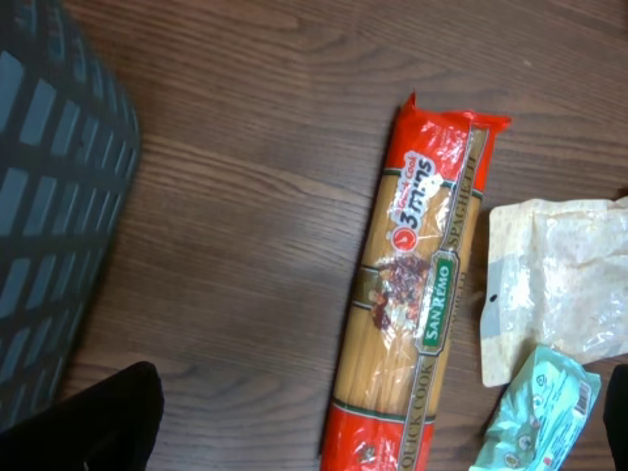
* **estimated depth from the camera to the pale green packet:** 344 millimetres
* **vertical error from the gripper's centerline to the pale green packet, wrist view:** Down by 197 millimetres
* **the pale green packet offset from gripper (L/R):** Right by 140 millimetres
